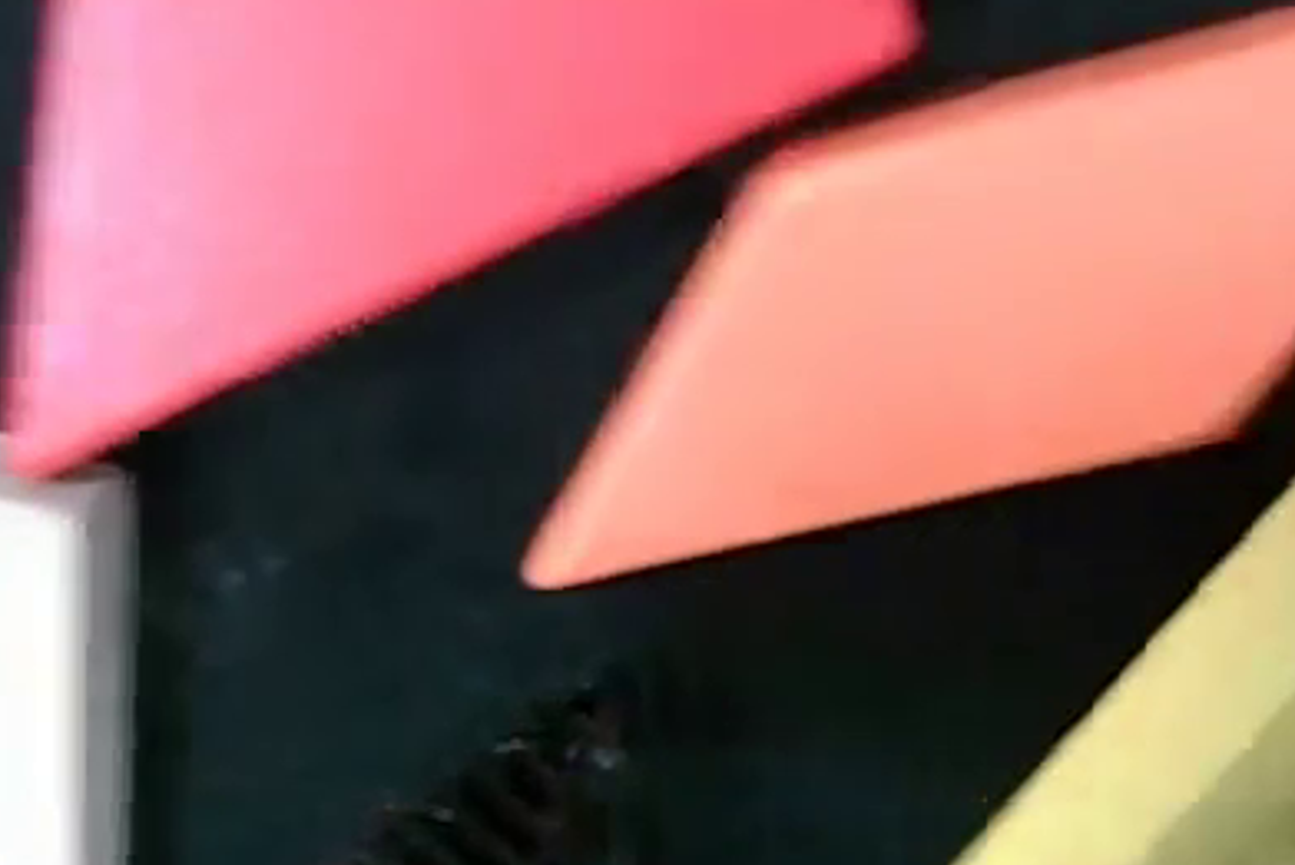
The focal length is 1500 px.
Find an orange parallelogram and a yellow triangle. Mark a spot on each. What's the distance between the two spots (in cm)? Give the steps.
Orange parallelogram: at (1074, 260), depth ≈ 9.5 cm
Yellow triangle: at (1293, 704), depth ≈ 9.5 cm
Offset across the image ≈ 3.1 cm
Depth offset = 9.5 - 9.5 = 0.0 cm
Distance = sqrt(offset across the image^2 + depth offset^2) = sqrt(3.1^2 + 0.0^2) = 3.1 cm
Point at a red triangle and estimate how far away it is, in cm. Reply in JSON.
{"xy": [415, 41], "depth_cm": 9.0}
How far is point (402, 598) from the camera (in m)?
0.117
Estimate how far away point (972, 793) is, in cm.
12.4
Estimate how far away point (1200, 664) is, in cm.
9.6
